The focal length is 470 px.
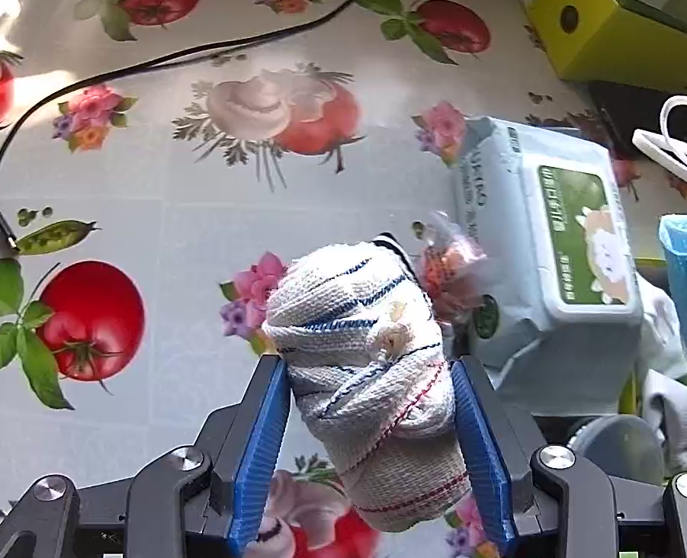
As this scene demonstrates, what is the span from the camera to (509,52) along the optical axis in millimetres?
353

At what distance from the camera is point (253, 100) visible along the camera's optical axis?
0.291m

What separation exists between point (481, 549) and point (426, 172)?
239 millimetres

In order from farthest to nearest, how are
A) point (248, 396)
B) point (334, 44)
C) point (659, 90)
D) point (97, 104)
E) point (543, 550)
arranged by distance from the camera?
point (659, 90), point (334, 44), point (97, 104), point (248, 396), point (543, 550)

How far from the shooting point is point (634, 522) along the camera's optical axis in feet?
0.204

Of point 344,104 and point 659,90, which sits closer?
point 344,104

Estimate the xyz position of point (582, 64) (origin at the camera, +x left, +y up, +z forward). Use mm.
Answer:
(-206, 184, 337)

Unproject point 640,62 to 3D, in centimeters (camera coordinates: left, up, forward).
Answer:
(-27.0, 19.4, 33.0)

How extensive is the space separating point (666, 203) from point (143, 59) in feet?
1.441

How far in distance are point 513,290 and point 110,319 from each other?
8.48 inches

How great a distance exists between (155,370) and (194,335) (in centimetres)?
2.9

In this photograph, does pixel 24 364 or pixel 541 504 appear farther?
pixel 24 364

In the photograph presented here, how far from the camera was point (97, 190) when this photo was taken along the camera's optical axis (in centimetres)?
25.4

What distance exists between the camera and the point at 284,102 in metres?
0.294

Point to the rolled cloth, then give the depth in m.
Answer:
(369, 379), 0.112 m

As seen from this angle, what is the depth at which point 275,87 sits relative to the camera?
0.296 metres

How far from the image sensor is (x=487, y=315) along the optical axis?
0.242 metres

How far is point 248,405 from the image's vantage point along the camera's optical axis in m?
0.099
